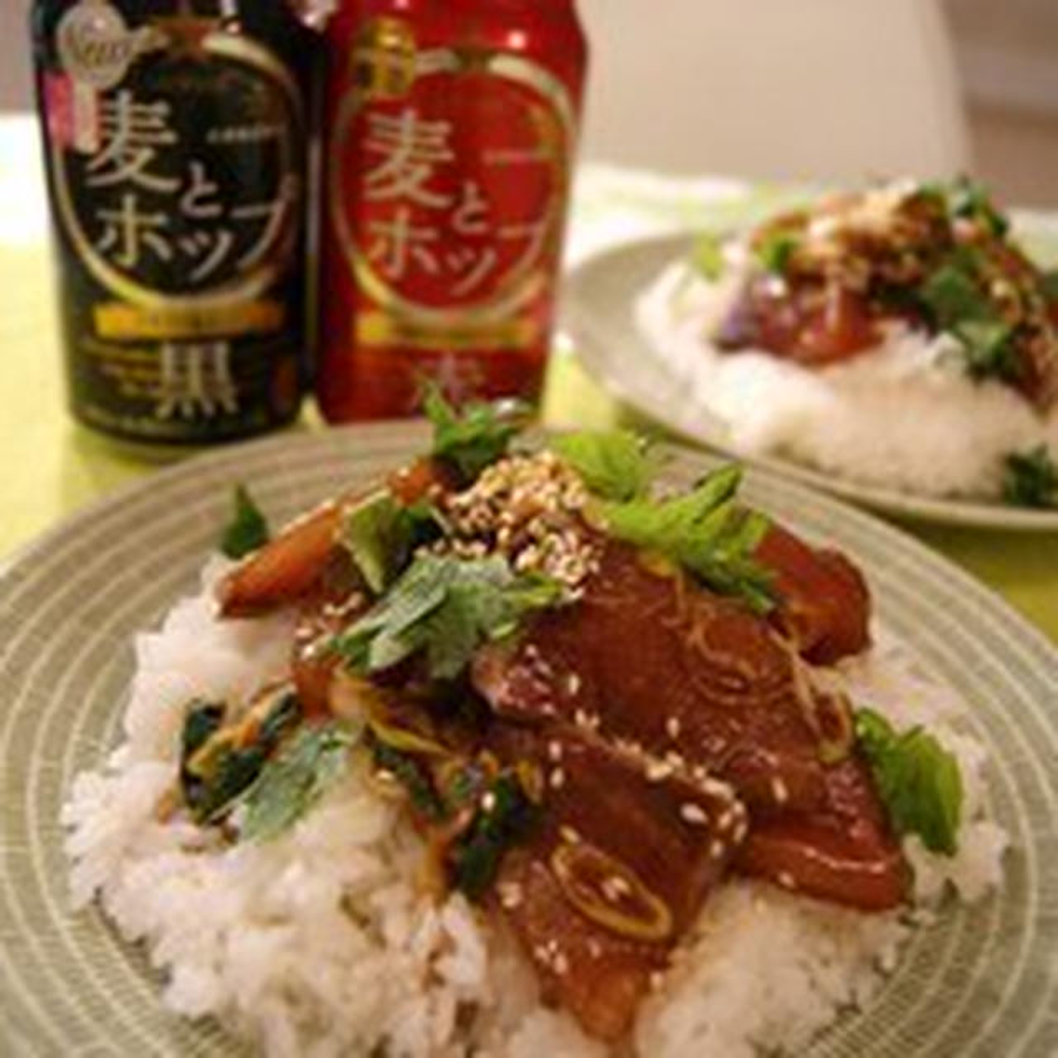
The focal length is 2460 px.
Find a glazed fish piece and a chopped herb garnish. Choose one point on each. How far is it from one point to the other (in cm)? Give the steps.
Glazed fish piece: at (706, 718), depth ≈ 44.3 cm
Chopped herb garnish: at (443, 614), depth ≈ 44.4 cm
Offset across the image ≈ 5.1 cm
Depth offset = 44.4 - 44.3 = 0.1 cm
Distance = √(offset across the image² + depth offset²) = √(5.1² + 0.1²) = 5.1 cm
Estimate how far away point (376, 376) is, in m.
0.603
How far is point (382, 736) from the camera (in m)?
0.445
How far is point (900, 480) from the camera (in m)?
0.613
